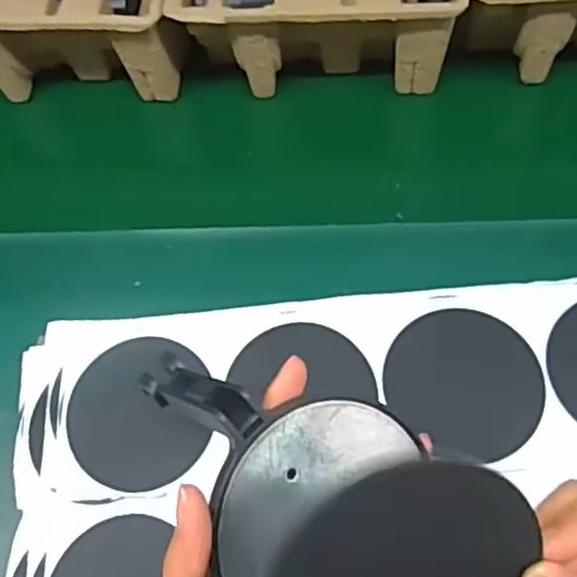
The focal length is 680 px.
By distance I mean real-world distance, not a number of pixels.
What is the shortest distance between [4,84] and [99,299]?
9.16 inches

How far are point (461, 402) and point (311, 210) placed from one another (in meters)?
0.262

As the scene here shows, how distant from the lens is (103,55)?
0.594m

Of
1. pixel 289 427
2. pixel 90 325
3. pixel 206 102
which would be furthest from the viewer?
pixel 206 102

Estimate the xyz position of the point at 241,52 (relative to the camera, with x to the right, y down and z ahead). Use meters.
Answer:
(-0.039, -0.191, 0.532)

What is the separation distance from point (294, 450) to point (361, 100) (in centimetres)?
41.2

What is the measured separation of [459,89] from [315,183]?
5.98 inches

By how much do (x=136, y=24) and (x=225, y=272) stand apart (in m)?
0.203

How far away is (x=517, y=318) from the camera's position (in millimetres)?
436

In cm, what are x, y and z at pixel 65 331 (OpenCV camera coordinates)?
(-15.8, 2.9, 47.8)

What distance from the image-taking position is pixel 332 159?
61.7 centimetres

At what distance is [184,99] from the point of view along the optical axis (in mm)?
604

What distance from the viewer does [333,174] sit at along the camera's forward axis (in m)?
0.621

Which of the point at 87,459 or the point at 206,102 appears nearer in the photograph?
the point at 87,459

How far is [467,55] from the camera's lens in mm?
578

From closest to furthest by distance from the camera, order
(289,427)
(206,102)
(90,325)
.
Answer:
1. (289,427)
2. (90,325)
3. (206,102)

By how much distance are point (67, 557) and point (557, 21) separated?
0.503m

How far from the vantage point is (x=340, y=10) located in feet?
1.579

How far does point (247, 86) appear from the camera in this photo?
59.0 cm

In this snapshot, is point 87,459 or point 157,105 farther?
point 157,105

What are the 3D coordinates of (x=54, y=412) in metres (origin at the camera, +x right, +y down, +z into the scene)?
(-0.152, 0.079, 0.440)

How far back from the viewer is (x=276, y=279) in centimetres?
53.0

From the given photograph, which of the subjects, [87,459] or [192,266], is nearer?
[87,459]
